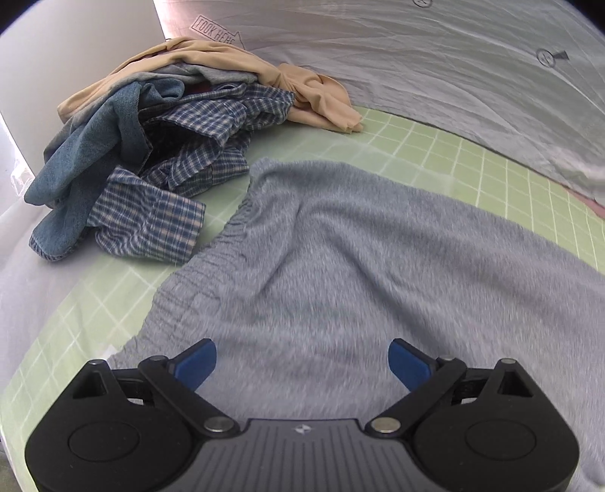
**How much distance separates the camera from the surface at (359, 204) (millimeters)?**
236 mm

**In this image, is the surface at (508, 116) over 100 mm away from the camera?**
yes

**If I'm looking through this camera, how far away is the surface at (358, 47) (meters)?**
0.343 m

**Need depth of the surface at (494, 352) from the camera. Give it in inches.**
6.2 in

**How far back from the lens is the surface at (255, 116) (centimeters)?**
31.0 cm

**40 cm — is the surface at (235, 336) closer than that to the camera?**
yes

